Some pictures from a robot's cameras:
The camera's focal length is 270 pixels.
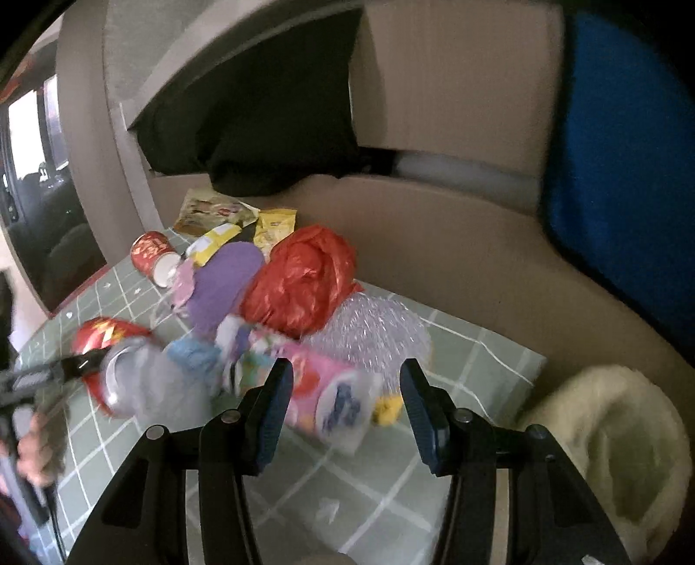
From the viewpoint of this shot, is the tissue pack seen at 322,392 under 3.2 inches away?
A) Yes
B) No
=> B) No
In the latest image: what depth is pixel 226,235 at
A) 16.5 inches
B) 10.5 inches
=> B) 10.5 inches
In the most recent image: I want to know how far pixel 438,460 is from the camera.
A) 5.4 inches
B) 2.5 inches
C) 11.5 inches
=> B) 2.5 inches
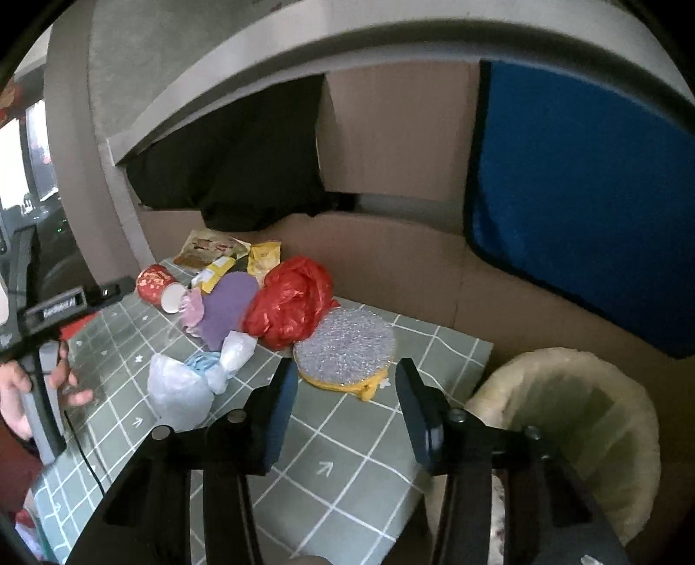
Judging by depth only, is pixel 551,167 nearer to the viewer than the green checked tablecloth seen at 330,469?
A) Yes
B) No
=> A) Yes
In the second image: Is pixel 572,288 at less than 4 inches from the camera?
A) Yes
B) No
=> B) No
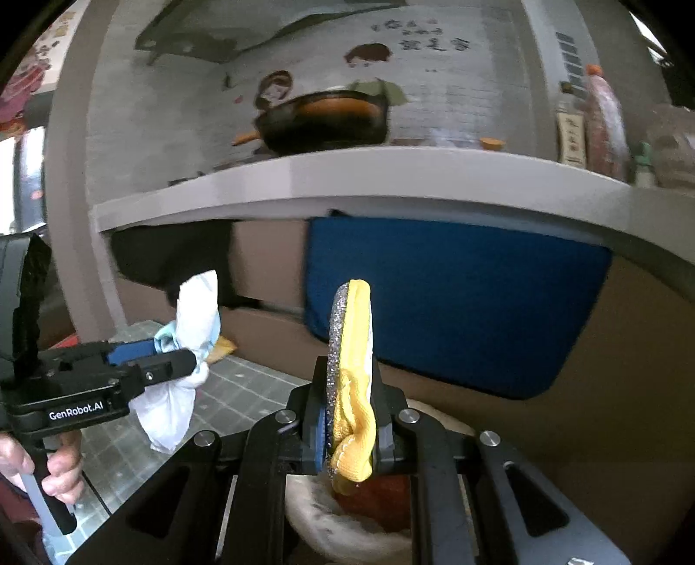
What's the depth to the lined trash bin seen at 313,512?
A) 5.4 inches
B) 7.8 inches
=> B) 7.8 inches
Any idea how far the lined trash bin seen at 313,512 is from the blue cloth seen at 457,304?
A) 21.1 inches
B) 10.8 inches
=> B) 10.8 inches
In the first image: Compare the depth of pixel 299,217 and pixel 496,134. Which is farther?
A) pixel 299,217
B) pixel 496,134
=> A) pixel 299,217
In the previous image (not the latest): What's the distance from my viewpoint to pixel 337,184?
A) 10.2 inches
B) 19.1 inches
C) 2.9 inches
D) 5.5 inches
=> A) 10.2 inches
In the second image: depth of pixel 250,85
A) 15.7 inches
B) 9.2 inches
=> B) 9.2 inches
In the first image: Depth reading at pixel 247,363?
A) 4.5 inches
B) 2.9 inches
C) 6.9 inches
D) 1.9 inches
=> C) 6.9 inches
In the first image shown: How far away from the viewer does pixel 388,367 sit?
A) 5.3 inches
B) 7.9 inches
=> B) 7.9 inches
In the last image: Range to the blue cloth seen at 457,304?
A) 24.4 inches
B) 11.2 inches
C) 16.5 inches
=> B) 11.2 inches
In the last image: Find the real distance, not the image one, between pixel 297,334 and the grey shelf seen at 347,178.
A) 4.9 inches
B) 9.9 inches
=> B) 9.9 inches
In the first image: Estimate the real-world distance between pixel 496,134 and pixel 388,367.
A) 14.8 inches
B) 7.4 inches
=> B) 7.4 inches
